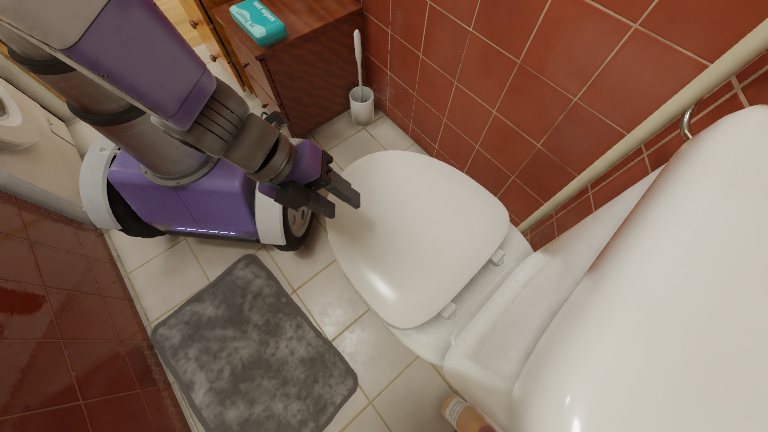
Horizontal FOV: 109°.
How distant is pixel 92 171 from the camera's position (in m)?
0.714

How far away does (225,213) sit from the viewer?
74.6 cm

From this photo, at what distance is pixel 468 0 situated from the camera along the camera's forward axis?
64.7cm

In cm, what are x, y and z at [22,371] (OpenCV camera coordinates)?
(-67.6, 29.1, 51.7)

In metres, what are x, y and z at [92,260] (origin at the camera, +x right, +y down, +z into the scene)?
(-0.916, 0.140, 0.869)

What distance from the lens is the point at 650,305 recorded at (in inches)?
6.49

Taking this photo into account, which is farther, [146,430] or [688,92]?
[146,430]

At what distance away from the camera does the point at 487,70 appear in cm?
71.6

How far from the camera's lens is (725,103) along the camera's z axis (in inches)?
16.05

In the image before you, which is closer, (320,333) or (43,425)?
(43,425)

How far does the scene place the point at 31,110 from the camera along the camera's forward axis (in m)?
1.033

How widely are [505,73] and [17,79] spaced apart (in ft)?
5.645

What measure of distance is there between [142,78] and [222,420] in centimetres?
93.8

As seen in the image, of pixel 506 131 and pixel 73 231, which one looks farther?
pixel 73 231

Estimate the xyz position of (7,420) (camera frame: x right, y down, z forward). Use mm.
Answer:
(-620, 337, 455)

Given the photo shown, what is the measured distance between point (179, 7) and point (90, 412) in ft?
6.468

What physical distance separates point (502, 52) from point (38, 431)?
1.179 metres

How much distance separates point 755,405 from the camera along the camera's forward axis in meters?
0.143

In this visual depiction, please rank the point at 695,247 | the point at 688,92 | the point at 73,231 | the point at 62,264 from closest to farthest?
the point at 695,247, the point at 688,92, the point at 62,264, the point at 73,231

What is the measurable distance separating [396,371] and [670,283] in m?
0.807

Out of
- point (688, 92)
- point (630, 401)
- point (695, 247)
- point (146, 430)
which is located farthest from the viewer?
point (146, 430)

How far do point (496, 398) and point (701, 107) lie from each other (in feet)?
1.862

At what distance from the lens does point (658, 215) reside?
20.1 cm
